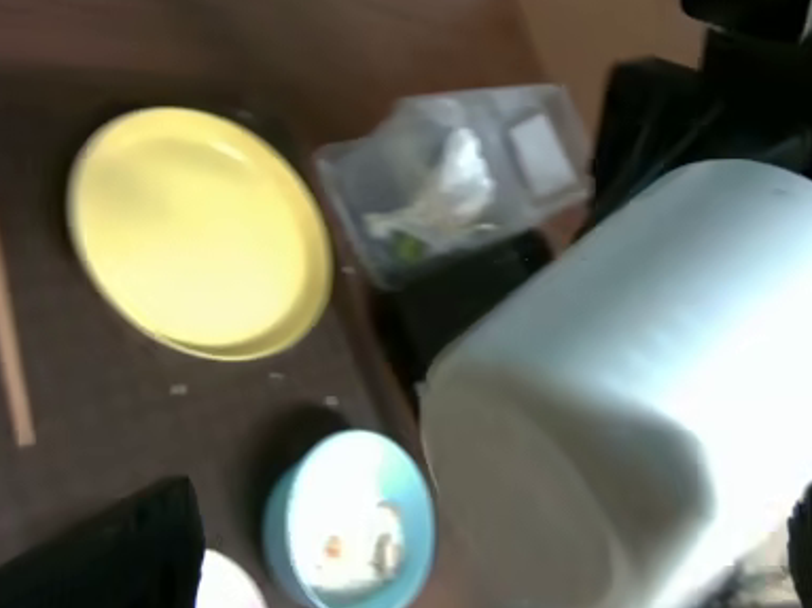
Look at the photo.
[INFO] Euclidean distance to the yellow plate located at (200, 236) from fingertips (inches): 17.4
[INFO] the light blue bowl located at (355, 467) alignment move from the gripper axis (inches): left 4.0, down 10.6
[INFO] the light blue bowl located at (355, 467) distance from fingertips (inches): 16.5
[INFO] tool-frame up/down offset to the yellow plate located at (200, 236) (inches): down 4.7
